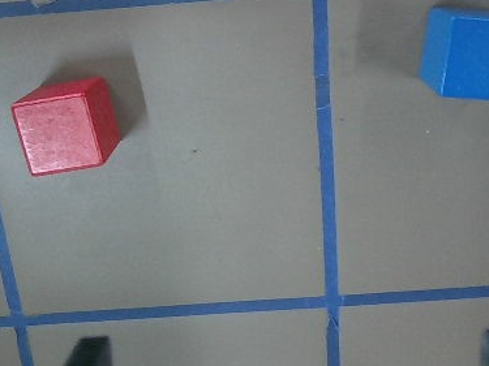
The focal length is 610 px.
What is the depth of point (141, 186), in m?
0.439
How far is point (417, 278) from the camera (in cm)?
45.8
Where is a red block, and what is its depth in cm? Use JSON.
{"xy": [67, 126], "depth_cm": 37.1}
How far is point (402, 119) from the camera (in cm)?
42.1
